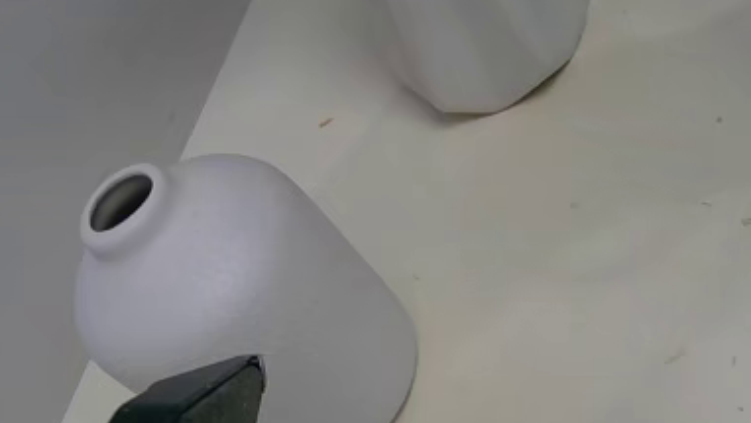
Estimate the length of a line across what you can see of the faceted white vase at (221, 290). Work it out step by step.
True size ≈ 10.8 cm
Edge pixels: (86, 205), (402, 404)
Size in pixels = √((402 - 86)² + (404 - 205)²) = 373 px
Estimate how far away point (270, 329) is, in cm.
20.0
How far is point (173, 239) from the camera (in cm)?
18.7
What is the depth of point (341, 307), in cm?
22.1
